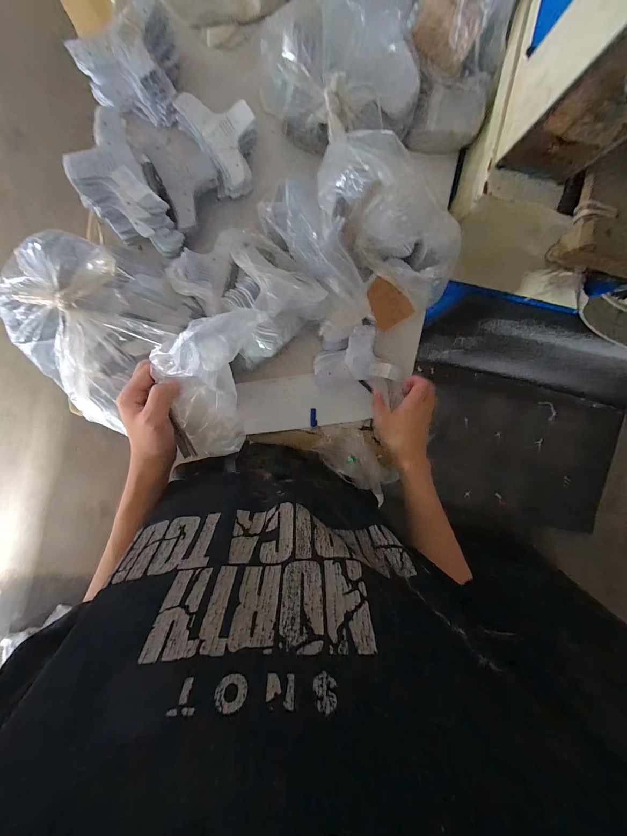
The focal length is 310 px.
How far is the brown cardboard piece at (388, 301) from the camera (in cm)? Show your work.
Edge pixels: (372, 281), (400, 323)
Actual span ~ 8.6 cm
Apparent span = sqrt((400 - 372)**2 + (323 - 281)**2) = 50 px
Depth = focal length * actual span / apparent span = 310 * 8.6 / 50 = 53.3 cm
